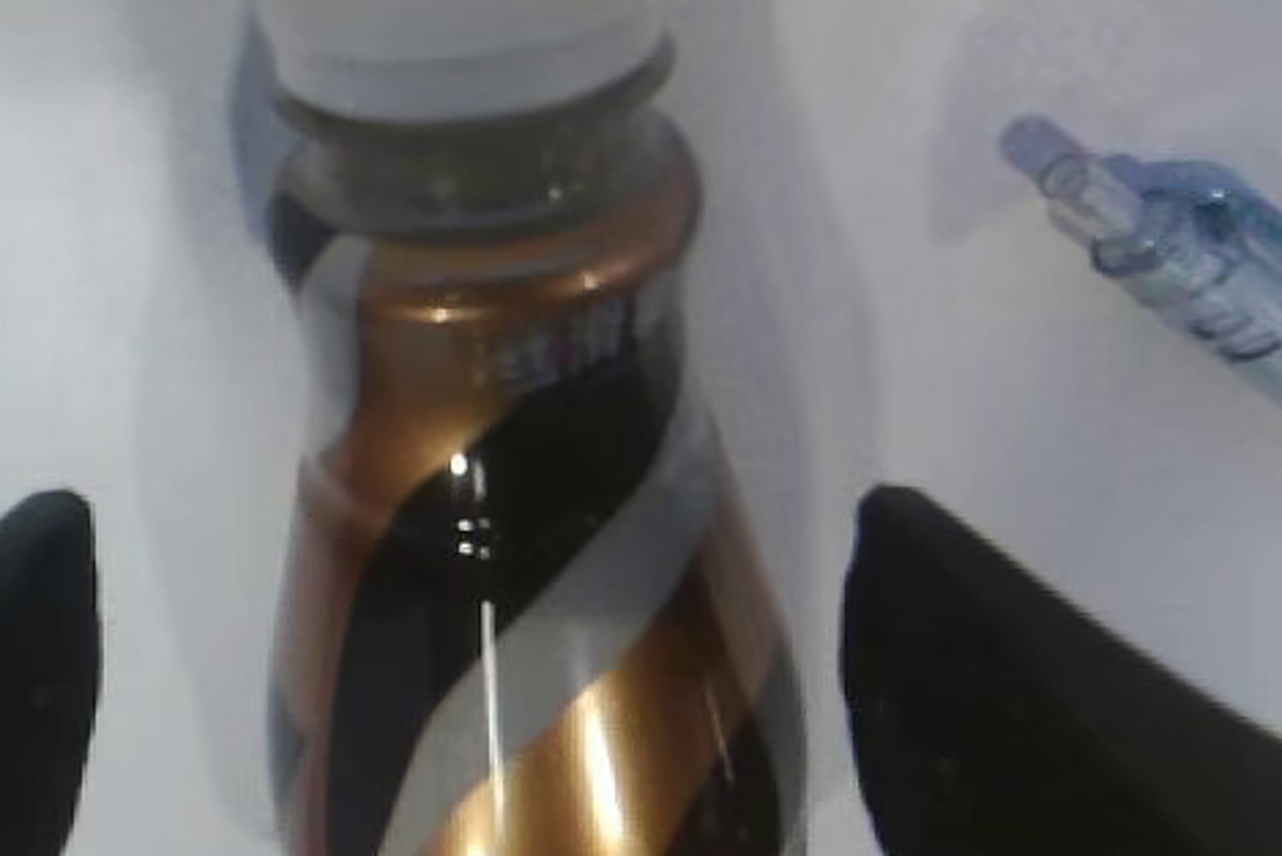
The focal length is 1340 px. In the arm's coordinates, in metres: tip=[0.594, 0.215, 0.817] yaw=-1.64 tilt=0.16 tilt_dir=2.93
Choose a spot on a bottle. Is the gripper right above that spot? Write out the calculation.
Bottle: at (515, 660)
Spot straight below the gripper: (472, 586)
Offset right in the picture ≈ 0.004 m
Offset up in the picture ≈ 0.000 m
Picture right, in the arm's axes = (cos(yaw), sin(yaw)) = (cos(-1.64), sin(-1.64)) = (-0.069, -0.998)
Picture up, in the arm's axes = (-sin(yaw), cos(yaw)) = (0.998, -0.069)
Move = offset right × picture right + offset up × picture up = 0.004 × (-0.069, -0.998) + 0.000 × (0.998, -0.069) = (0.000, -0.004) m
Target = tip + move = (0.594, 0.215) + (0.000, -0.004) = (0.594, 0.211) m
Length of the move = √(0.000² + (-0.004)²) = 0.004 m
Lined up (within 0.02 m)? 0.004 < 0.02, so yes
